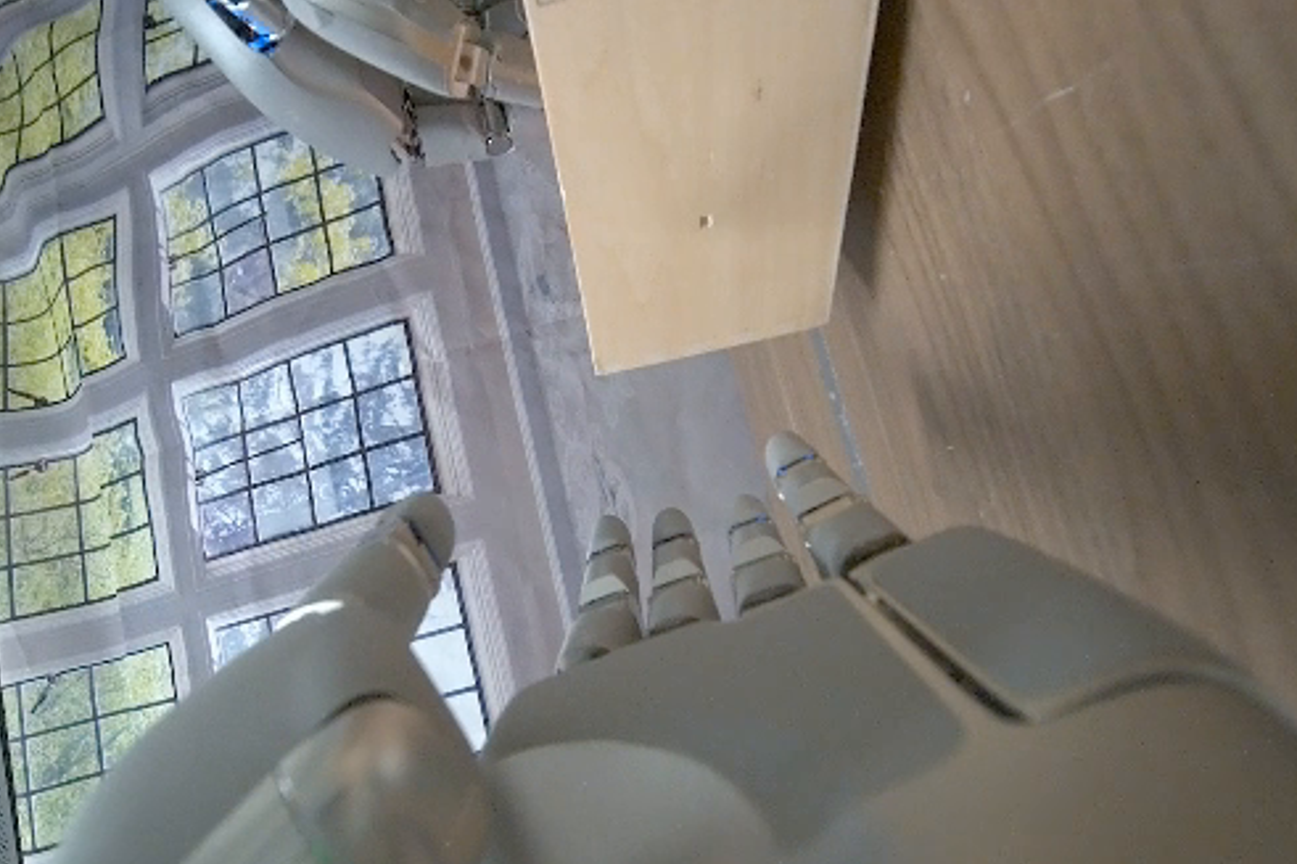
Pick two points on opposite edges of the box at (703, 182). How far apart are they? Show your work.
Actual size ≈ 9.0 cm
Edge pixels: (558, 182), (851, 182)
Apparent size = 851 − 558 = 293 px
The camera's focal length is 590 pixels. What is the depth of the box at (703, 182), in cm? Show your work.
Depth = focal length × actual size ÷ apparent size = 590 × 9.0 ÷ 293 = 18.1 cm
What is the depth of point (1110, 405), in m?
0.12
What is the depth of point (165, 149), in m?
0.67
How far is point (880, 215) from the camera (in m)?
0.20
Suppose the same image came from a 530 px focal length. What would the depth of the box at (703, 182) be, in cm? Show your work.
Depth = focal length × actual size ÷ apparent size = 530 × 9.0 ÷ 293 = 16.3 cm
